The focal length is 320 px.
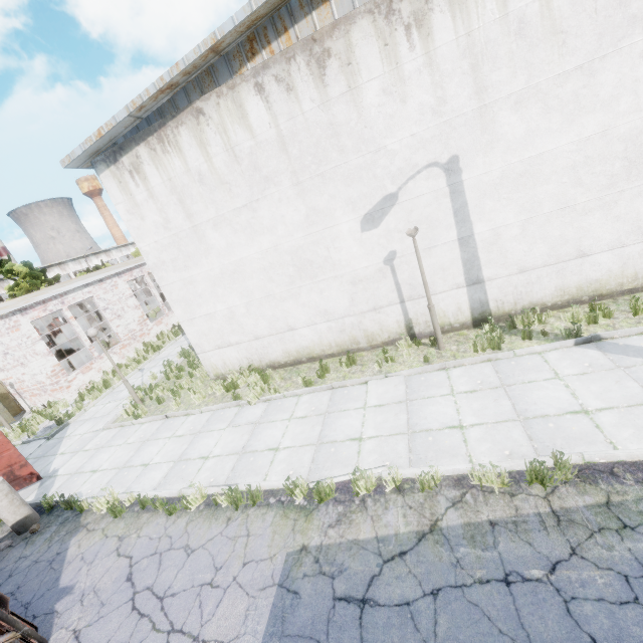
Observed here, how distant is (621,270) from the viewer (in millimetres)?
7832

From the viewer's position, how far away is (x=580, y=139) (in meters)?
6.96

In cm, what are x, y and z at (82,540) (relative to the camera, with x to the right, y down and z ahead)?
(-514, 471, 693)

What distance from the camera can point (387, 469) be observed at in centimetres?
566

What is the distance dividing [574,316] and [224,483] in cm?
879

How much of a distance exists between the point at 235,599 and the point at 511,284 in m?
8.89

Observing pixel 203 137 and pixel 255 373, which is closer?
pixel 203 137

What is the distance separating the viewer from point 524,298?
8562mm

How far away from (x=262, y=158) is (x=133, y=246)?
67.4 m

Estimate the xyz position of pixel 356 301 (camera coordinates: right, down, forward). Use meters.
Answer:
(1.03, -0.58, 9.58)

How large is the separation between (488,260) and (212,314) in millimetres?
8495

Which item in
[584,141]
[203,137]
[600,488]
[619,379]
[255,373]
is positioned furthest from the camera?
[255,373]

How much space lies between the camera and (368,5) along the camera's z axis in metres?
6.75

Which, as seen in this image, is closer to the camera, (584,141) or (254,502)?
(254,502)

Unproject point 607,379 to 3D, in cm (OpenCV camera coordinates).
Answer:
(524, 106, 590)

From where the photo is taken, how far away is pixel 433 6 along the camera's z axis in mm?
6555

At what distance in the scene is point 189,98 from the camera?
8.20 meters

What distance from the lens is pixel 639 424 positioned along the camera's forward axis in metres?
4.95

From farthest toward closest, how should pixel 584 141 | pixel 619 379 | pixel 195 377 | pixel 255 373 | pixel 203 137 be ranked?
pixel 195 377, pixel 255 373, pixel 203 137, pixel 584 141, pixel 619 379

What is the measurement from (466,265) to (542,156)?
2809mm

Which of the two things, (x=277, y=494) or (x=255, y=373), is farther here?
(x=255, y=373)

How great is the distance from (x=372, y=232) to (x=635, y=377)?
6.16 m

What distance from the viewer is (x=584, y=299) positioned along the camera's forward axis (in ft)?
27.1
